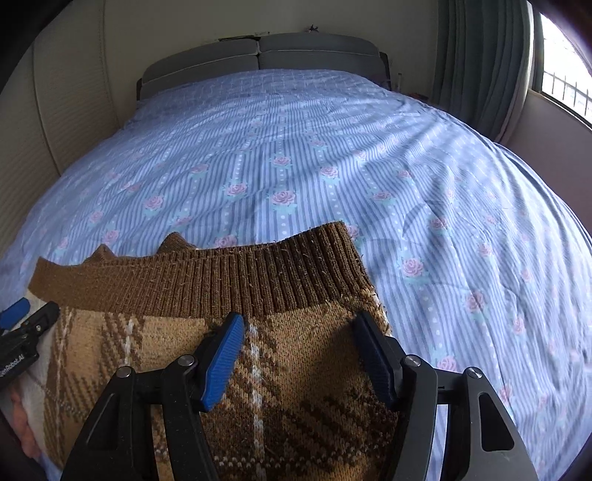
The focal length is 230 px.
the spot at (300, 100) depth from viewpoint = 55.2 cm
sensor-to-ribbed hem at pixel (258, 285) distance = 13.2 cm
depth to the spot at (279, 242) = 14.6 cm
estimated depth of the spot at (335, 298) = 12.0 cm
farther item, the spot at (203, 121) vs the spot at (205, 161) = The spot at (203, 121)
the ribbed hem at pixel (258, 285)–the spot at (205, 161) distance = 23.0 cm
